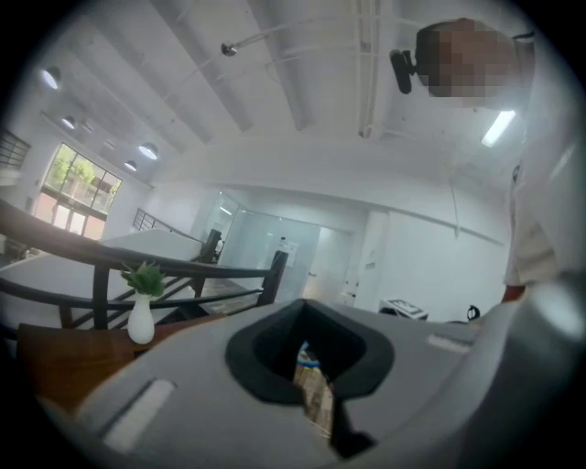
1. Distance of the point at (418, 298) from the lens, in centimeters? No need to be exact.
131 cm.
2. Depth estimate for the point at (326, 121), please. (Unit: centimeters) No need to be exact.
216 cm.
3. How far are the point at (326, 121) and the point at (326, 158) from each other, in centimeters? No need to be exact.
90 cm.
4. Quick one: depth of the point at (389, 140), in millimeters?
1895 mm.
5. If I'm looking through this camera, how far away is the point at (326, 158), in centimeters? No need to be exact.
206 cm.
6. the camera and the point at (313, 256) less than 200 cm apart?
No.
